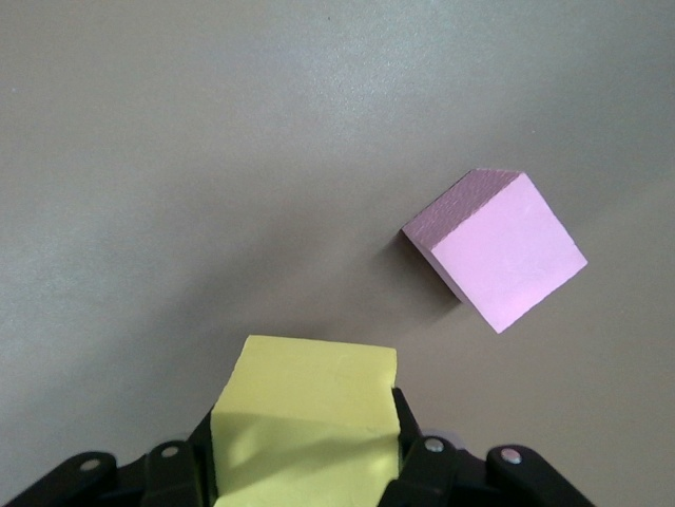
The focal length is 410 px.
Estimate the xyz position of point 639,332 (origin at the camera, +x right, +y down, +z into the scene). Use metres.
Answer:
(0.216, 0.056, 0.292)

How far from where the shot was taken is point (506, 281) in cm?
20.8

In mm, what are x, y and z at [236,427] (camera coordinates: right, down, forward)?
(-31, 51, 121)

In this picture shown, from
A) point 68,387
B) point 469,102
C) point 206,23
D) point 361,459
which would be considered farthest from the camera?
point 68,387

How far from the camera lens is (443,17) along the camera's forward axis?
0.745 feet

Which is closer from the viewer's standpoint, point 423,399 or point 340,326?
point 340,326

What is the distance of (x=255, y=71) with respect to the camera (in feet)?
0.742

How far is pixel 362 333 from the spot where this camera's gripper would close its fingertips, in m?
0.113

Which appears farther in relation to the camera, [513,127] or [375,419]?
[513,127]

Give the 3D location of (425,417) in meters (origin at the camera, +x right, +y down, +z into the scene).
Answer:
(0.062, 0.118, 0.296)

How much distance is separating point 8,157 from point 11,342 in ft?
0.379

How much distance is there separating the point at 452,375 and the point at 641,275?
5.81 inches

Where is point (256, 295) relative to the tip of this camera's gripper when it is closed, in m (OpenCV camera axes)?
(-0.042, -0.034, 0.096)

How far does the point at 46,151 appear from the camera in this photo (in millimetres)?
227

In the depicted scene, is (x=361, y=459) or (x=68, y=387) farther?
(x=68, y=387)

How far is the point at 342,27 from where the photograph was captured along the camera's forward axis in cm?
22.4

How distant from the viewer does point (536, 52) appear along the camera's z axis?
0.236 m

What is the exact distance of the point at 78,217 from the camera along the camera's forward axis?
238 mm

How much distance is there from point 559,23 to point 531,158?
0.076 meters

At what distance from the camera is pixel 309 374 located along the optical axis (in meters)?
0.144

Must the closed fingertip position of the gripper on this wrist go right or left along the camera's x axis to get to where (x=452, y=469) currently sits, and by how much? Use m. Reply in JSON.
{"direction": "right", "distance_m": 0.040}

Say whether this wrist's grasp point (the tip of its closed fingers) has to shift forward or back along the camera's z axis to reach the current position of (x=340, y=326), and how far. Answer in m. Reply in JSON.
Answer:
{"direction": "forward", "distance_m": 0.107}

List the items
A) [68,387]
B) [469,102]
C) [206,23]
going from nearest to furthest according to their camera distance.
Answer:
[206,23] < [469,102] < [68,387]

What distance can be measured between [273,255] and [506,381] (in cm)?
19.0

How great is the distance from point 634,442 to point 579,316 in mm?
126

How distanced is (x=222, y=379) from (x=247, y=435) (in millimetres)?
164

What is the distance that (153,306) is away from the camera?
10.10 inches
